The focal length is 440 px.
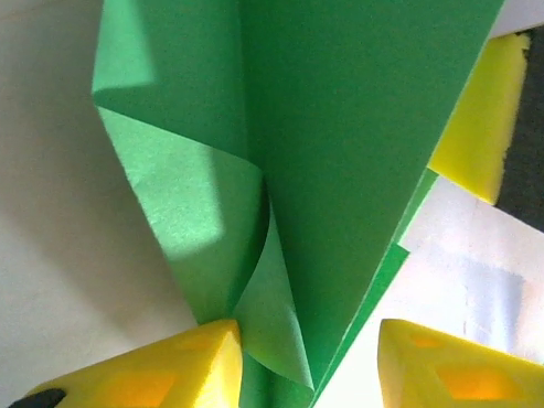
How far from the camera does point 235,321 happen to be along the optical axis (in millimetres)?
91

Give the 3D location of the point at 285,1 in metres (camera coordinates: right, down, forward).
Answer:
(0.002, -0.036, 0.075)

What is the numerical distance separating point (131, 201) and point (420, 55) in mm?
66

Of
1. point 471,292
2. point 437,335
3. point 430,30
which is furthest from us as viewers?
point 471,292

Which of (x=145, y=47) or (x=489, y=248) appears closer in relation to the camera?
(x=145, y=47)

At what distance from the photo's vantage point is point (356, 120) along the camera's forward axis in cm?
7.1

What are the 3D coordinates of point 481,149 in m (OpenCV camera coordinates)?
(0.043, -0.011, 0.086)

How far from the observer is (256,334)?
3.65 inches

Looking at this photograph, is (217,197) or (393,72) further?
(217,197)

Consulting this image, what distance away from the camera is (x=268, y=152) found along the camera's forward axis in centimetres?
9.0

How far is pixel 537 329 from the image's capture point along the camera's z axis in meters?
0.335

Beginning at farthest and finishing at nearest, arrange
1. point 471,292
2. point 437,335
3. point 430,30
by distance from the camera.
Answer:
point 471,292
point 437,335
point 430,30

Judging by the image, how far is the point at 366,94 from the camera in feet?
0.223

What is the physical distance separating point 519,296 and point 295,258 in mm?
256

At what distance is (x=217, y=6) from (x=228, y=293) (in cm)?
6.1

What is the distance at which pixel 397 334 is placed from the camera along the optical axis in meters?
0.081

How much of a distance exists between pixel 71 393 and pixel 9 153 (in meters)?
0.042

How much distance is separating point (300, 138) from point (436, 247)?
0.431 feet

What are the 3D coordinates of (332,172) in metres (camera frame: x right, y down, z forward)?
(0.011, -0.006, 0.079)

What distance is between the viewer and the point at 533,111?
81 millimetres

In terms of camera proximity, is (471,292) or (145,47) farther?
(471,292)

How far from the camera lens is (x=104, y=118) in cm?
8.3
